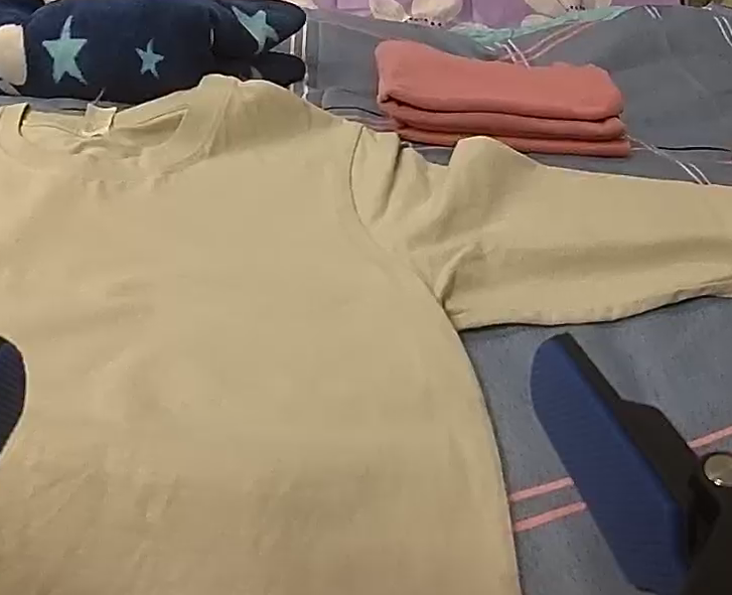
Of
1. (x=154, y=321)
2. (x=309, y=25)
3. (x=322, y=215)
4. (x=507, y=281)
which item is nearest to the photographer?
(x=154, y=321)

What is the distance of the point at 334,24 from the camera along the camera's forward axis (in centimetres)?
71.8

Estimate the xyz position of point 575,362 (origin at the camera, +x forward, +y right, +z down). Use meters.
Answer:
(0.109, 0.038, 0.013)

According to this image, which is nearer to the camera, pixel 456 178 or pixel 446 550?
pixel 446 550

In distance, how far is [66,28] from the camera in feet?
1.443

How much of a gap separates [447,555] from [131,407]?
0.457 feet

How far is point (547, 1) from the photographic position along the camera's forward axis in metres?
1.027

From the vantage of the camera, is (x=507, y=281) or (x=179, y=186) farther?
(x=179, y=186)

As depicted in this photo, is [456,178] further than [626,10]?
No

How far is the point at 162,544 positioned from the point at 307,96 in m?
0.402

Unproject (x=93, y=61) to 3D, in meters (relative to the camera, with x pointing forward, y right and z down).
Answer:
(0.441, -0.220, -0.186)

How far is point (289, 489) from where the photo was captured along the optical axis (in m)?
0.227

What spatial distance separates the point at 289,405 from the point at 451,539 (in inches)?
3.47

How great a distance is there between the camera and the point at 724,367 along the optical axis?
0.938ft

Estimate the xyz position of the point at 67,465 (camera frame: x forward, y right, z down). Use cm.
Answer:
(21.6, -11.1, 7.0)

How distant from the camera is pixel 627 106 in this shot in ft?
2.112

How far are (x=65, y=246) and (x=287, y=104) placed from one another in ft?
0.634

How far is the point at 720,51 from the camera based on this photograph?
2.264ft

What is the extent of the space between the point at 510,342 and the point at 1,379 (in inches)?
9.66

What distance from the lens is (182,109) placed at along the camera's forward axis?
16.31 inches

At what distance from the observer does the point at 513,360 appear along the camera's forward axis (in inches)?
11.57

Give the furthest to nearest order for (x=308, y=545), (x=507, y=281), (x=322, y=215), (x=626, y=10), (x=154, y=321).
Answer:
(x=626, y=10)
(x=322, y=215)
(x=507, y=281)
(x=154, y=321)
(x=308, y=545)

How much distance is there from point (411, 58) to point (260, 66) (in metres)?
0.140
